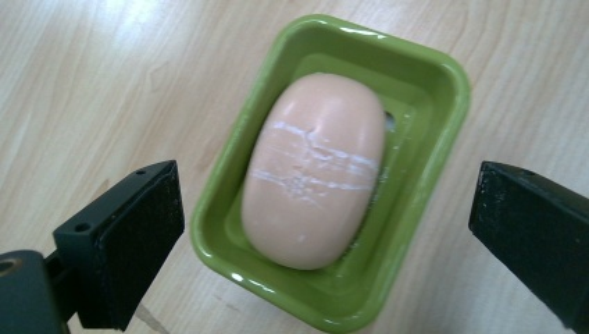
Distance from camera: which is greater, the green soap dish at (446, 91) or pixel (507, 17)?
Pixel (507, 17) lies farther out.
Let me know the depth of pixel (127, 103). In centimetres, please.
Looks like 20.2 cm.
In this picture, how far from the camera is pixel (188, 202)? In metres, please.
0.184 m.
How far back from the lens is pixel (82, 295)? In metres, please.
The depth is 0.061 m.
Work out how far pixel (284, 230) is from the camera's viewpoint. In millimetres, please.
About 135 mm from the camera.
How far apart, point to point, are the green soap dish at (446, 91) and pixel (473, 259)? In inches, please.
3.3 in or so.
